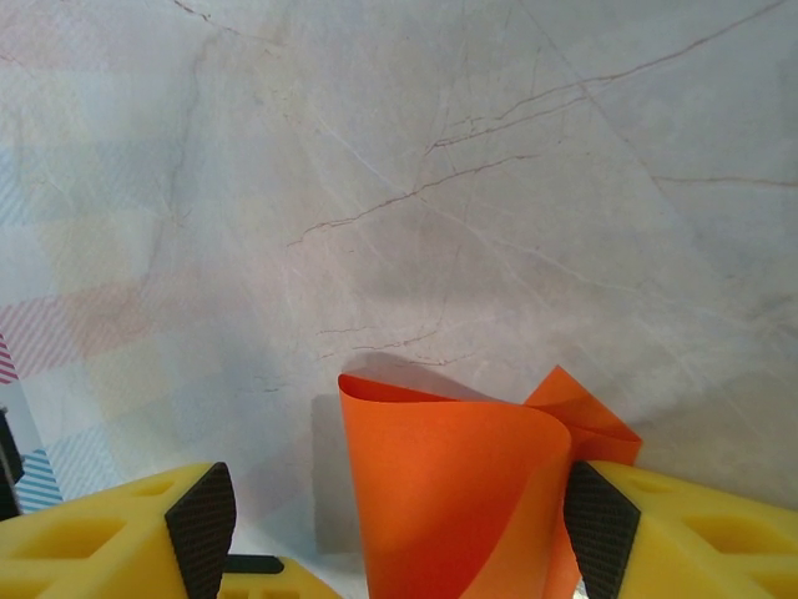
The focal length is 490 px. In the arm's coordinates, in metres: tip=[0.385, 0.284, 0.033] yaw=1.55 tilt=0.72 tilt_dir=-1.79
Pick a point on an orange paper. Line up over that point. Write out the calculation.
Orange paper: pixel (461, 479)
Going straight down, the gripper lands at: (459, 439)
Gap right in the picture ~ 0.001 m
Gap up in the picture ~ -0.010 m
Picture right, in the arm's axes = (cos(yaw), sin(yaw)) = (cos(1.55), sin(1.55)) = (0.021, 1.000)
Picture up, in the arm's axes = (-sin(yaw), cos(yaw)) = (-1.000, 0.021)
Move = gap right * picture right + gap up * picture up = 0.001 * (0.021, 1.000) + (-0.010) * (-1.000, 0.021) = (0.010, 0.001) m
New position = tip + move = (0.385, 0.284) + (0.010, 0.001) = (0.395, 0.285) m
Distance to move = sqrt(0.010**2 + 0.001**2) = 0.010 m
Lined up to begin with (within 0.02 m)? 0.010 < 0.02, so yes
